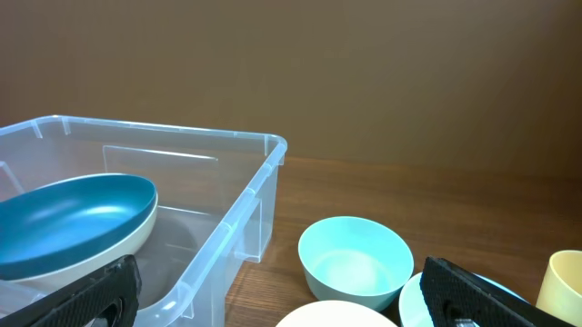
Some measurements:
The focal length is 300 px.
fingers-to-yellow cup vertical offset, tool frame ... down: 12.0 centimeters
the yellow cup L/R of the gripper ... right
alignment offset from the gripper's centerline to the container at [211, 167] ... left: 10.8 centimeters, then down: 10.4 centimeters
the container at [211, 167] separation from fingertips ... 32.9 centimeters
